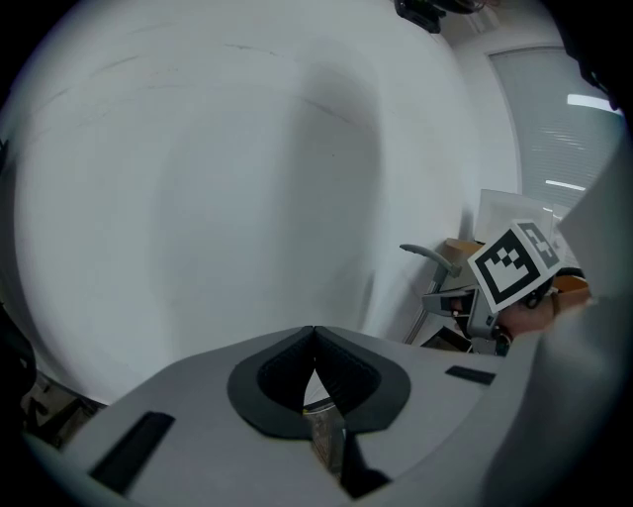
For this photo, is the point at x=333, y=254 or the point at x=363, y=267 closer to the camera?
the point at x=333, y=254
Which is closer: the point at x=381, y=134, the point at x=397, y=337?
the point at x=381, y=134
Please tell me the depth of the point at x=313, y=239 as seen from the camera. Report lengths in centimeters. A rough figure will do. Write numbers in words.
twenty-seven centimetres
